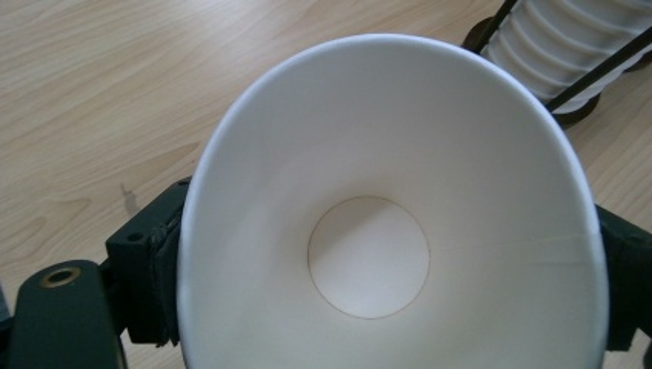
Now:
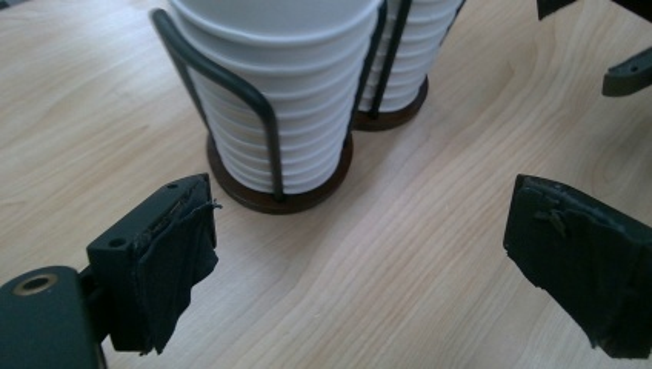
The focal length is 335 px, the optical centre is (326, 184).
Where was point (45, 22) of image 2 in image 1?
out of view
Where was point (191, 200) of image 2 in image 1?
on the gripper
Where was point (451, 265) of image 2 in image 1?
out of view
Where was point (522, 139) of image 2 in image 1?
out of view
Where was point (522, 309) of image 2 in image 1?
out of view
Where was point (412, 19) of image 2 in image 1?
out of view
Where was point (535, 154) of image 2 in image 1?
out of view
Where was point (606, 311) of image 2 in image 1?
on the gripper
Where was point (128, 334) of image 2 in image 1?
on the gripper
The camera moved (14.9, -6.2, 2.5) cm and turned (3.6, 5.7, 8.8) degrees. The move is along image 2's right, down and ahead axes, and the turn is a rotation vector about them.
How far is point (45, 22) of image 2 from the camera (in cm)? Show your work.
Match in image 1: out of view, so can't triangulate
Depth ≈ 29.3 cm
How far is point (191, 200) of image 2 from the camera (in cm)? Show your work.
Match in image 1: it moves with the camera, so can't triangulate
Depth ≈ 8.4 cm
